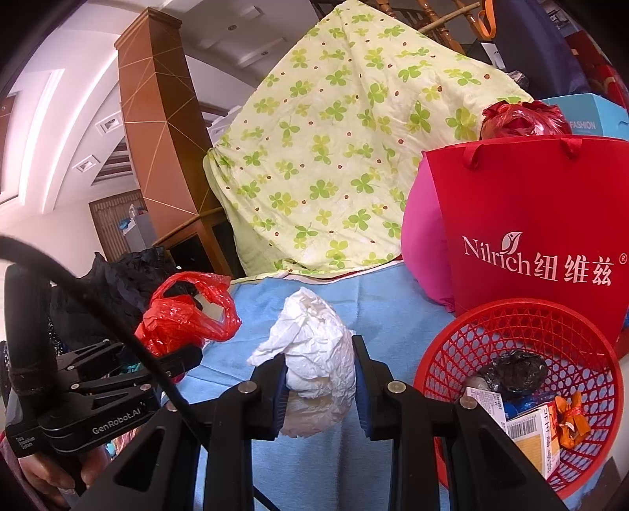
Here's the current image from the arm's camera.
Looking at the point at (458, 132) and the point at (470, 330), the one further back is the point at (458, 132).
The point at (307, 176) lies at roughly one thousand fifty-two millimetres from the camera.
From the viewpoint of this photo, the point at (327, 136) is nine hundred sixty-nine millimetres away.
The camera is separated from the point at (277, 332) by one hundred three millimetres.
